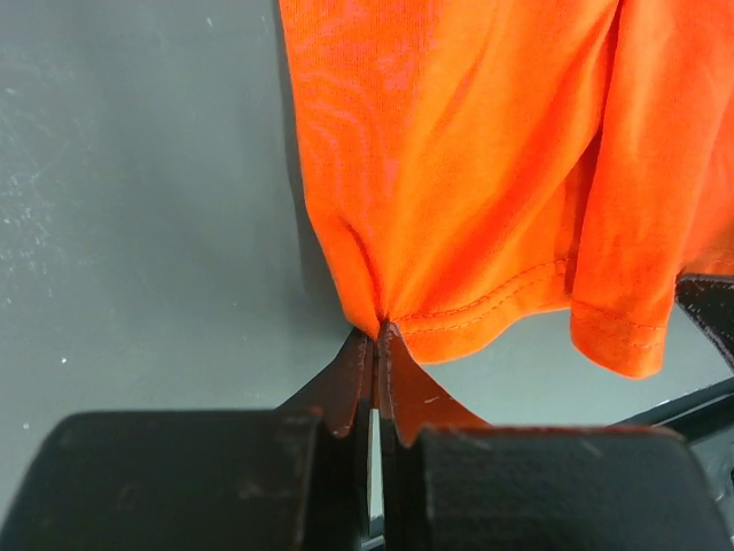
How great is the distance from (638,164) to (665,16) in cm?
4.4

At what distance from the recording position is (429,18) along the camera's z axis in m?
0.111

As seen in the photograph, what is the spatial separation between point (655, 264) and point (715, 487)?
0.227 m

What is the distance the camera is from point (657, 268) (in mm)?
153

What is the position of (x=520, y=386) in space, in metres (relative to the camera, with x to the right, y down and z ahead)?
(0.062, 0.046, 0.187)

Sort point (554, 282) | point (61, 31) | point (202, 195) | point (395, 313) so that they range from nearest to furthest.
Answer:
point (61, 31) → point (202, 195) → point (395, 313) → point (554, 282)

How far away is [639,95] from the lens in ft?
0.457

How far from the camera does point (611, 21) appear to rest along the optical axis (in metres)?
0.130

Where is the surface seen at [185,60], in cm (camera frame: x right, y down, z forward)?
(-4.4, -5.1, 10.4)

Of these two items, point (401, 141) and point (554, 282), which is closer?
point (401, 141)

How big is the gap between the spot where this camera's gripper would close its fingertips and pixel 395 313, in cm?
1.3

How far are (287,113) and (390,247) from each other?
0.152 ft

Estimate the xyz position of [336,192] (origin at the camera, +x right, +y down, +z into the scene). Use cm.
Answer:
(-1.0, -2.3, 12.2)

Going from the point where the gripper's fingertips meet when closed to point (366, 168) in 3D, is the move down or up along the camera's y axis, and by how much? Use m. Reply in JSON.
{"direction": "up", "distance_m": 0.049}

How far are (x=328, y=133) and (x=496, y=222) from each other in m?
0.060

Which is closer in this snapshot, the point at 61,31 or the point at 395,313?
the point at 61,31

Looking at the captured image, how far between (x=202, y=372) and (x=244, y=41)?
9.3 cm

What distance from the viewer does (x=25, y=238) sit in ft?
0.350

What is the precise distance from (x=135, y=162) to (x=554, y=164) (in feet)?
0.392

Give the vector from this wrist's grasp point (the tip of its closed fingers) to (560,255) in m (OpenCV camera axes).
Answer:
(0.067, -0.027, 0.012)

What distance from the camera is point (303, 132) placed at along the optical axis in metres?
0.116

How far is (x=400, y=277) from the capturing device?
137 mm

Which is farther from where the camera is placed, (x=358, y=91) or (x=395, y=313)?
(x=395, y=313)

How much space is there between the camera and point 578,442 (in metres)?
0.032

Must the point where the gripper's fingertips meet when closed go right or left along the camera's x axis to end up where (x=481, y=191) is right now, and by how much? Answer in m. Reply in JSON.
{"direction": "right", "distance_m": 0.033}

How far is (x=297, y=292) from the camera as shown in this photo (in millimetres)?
137

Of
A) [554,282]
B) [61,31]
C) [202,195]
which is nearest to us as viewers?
[61,31]
